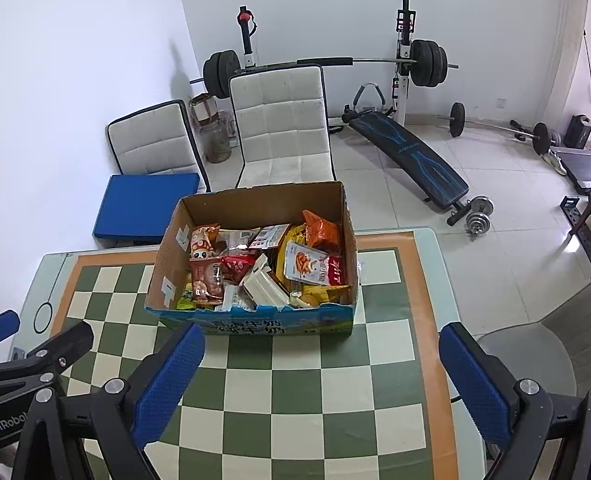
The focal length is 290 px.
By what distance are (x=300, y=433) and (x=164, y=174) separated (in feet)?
3.66

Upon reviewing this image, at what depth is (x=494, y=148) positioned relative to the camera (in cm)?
180.8

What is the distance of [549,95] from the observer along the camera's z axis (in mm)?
1523

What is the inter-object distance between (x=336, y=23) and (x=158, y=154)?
1.43 metres

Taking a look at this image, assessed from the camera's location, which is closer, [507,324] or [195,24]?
[507,324]

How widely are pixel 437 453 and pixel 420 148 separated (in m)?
1.65

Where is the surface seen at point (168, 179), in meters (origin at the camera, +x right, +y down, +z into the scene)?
(-0.512, -0.240, 1.074)

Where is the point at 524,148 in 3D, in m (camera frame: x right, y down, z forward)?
(1.893, -0.780, 1.792)

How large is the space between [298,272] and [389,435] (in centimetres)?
29.2

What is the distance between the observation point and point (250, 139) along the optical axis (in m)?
1.20

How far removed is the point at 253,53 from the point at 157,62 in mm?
574

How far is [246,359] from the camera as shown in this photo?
0.44 meters

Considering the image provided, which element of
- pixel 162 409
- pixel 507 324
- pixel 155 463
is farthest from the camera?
pixel 507 324

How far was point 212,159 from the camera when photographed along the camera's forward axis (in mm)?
2038

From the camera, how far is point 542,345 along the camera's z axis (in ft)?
1.85

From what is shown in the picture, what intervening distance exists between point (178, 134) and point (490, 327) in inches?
60.79

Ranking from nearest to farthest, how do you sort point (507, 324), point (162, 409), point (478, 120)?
point (162, 409), point (507, 324), point (478, 120)

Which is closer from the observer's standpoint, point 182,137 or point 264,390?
point 264,390

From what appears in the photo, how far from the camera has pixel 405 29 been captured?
4.199 ft

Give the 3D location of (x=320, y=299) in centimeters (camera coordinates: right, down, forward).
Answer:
(3.7, 8.8, 42.6)

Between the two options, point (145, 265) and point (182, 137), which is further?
point (182, 137)

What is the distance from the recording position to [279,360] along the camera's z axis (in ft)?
1.43

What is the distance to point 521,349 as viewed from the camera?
0.58m
